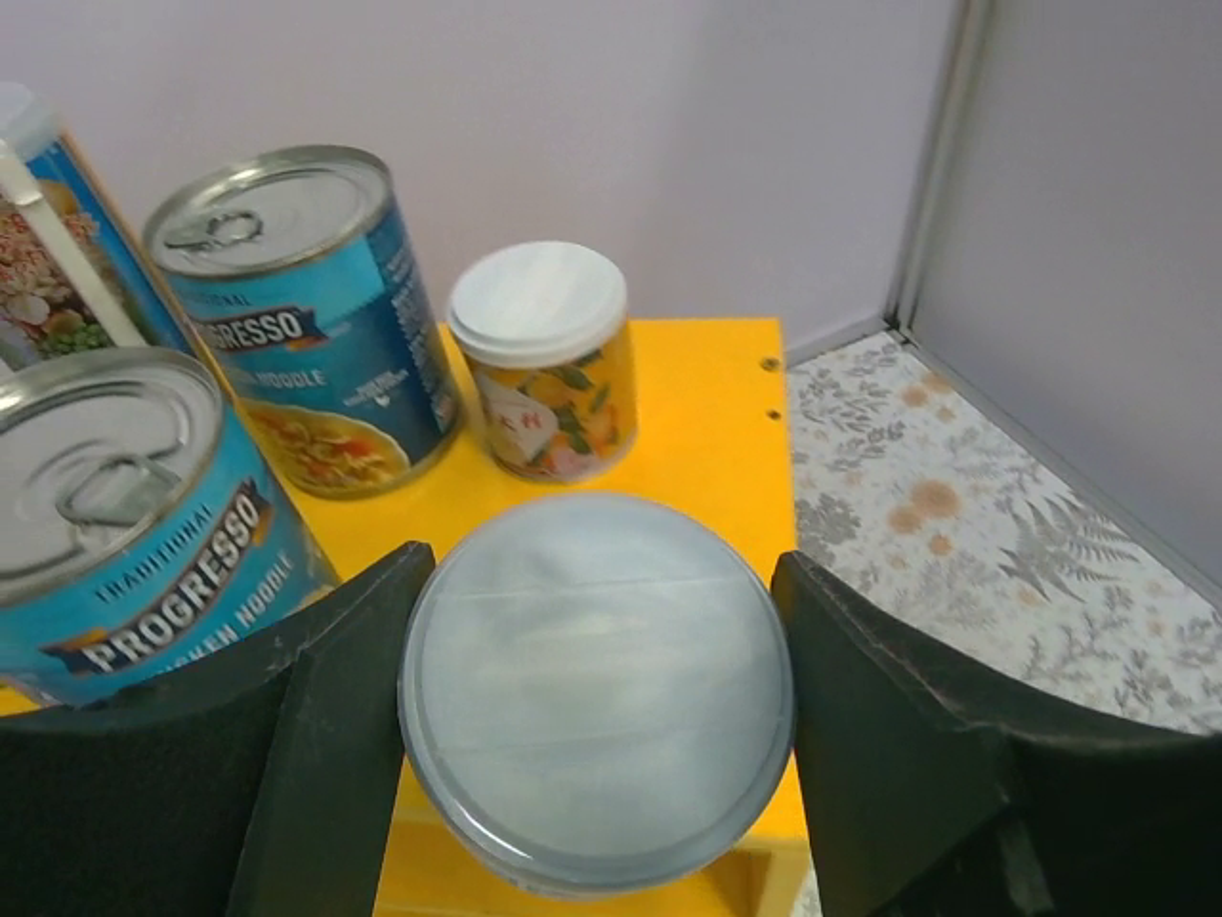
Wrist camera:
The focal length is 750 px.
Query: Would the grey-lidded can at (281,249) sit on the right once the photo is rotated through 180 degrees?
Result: Yes
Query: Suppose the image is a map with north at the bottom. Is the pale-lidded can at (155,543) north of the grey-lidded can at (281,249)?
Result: Yes
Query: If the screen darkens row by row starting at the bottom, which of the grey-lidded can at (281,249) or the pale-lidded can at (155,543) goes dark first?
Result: The pale-lidded can
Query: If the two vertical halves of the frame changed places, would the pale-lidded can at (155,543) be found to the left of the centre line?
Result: No
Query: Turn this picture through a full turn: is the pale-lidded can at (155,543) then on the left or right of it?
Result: Left
